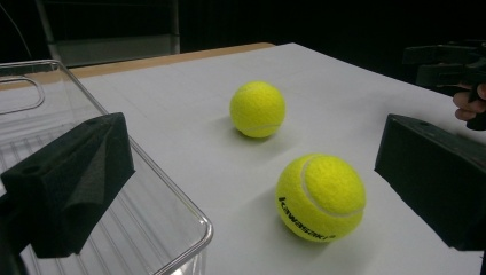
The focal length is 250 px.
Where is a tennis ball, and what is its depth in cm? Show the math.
Location: (319, 191)
Opposite edges: (275, 197), (365, 197)
Span in the image = 365 - 275 = 90 px
Actual span ≈ 6.2 cm
Distance = focal length × actual span / span in the image = 250 × 6.2 / 90 = 17.2 cm
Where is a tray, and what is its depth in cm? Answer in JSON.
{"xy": [150, 237], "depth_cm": 18.3}
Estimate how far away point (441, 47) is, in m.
0.34
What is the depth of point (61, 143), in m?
0.06
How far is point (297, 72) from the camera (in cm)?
52.1
